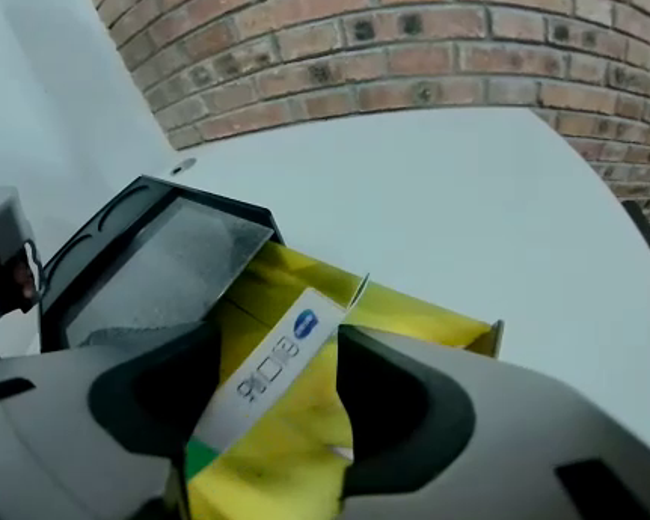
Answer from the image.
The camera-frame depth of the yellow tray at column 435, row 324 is 0.15 meters.
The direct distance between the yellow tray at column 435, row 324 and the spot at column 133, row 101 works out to 0.68 meters.
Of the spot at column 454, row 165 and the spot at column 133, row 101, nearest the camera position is the spot at column 454, row 165.
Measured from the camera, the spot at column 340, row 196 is 0.27 meters away.
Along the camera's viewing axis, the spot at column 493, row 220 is 0.22 meters out.
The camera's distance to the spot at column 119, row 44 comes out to 0.23 meters.
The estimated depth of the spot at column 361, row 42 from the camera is 0.27 meters.
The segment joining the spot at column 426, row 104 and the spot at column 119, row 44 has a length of 0.67 meters.
